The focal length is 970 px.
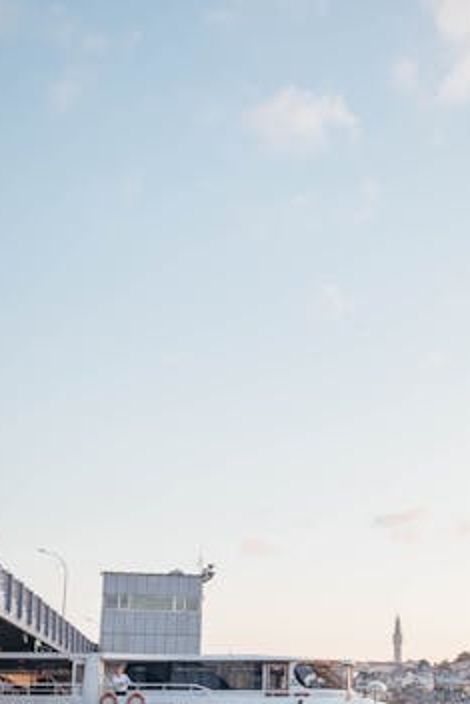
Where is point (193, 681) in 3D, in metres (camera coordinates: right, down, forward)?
(-1.39, 10.58, 30.12)

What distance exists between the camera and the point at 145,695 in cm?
2976

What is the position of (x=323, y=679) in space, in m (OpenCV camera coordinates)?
(2.85, 10.76, 30.58)

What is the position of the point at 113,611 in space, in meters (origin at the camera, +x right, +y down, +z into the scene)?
(-9.70, 20.60, 75.49)

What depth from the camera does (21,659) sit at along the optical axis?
3003 centimetres

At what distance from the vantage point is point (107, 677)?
3082 cm

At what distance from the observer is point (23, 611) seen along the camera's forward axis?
1582 inches

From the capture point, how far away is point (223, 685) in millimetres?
30023

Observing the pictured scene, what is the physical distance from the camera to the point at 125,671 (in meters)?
30.7

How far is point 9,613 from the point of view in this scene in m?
37.2

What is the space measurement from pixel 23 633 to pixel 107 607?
105 ft

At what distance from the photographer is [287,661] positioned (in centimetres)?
2999

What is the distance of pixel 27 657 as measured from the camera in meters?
30.1
